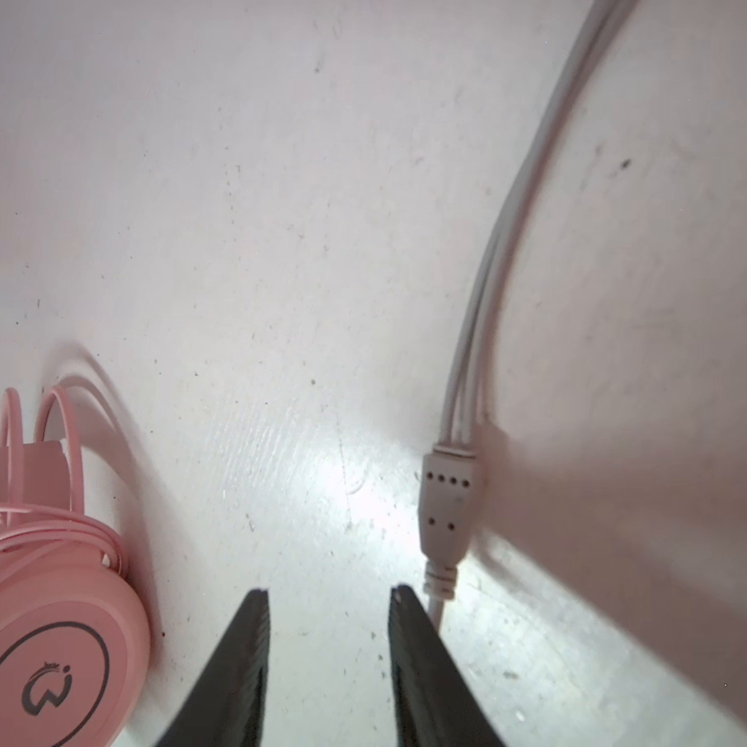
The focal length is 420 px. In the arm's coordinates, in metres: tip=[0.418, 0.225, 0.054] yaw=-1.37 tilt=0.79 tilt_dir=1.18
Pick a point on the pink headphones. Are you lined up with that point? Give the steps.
Pink headphones: pixel (30, 660)
Going straight down, the gripper lands at: (409, 546)
Gap right in the picture: about -0.163 m
Gap up in the picture: about -0.079 m
Picture right, in the arm's axes = (cos(yaw), sin(yaw)) = (cos(-1.37), sin(-1.37)) = (0.199, -0.980)
Picture up, in the arm's axes = (-sin(yaw), cos(yaw)) = (0.980, 0.199)
Move = gap right * picture right + gap up * picture up = -0.163 * (0.199, -0.980) + (-0.079) * (0.980, 0.199) = (-0.110, 0.144) m
Goal = tip + move = (0.418, 0.225) + (-0.110, 0.144) = (0.308, 0.369) m
Distance to move = sqrt((-0.110)^2 + 0.144^2) = 0.181 m
Lined up (within 0.02 m)? 0.181 >= 0.02, so no
